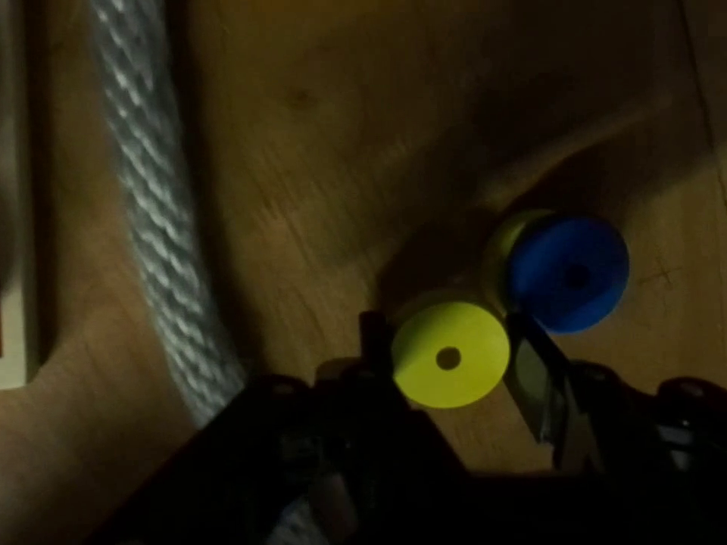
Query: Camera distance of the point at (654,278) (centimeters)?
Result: roughly 19.4cm
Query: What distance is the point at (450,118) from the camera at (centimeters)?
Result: roughly 16.6cm
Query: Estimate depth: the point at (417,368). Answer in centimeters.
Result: roughly 16.0cm
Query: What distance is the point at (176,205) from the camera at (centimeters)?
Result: roughly 14.1cm
